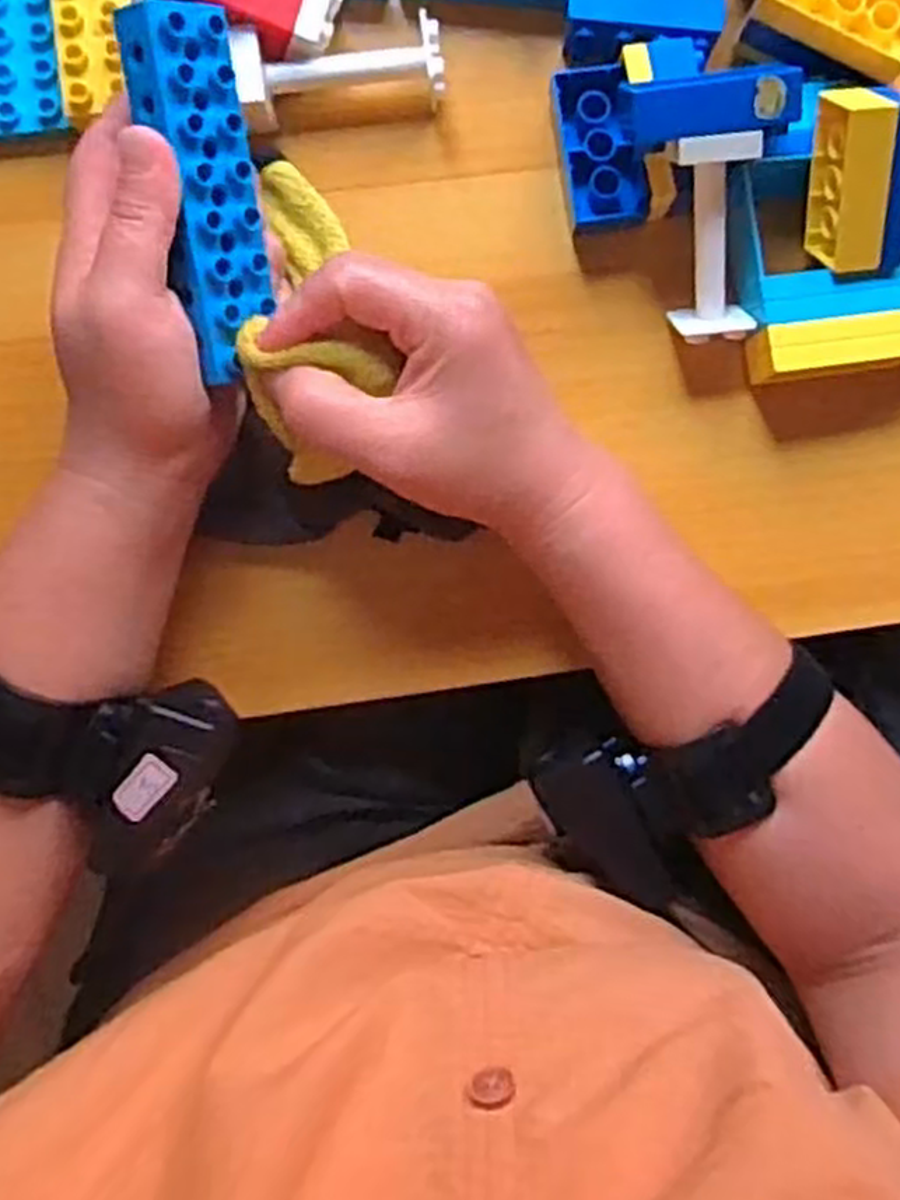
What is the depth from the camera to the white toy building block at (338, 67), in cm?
42.0
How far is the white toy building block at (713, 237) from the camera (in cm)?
40.8
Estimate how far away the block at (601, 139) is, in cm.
42.1
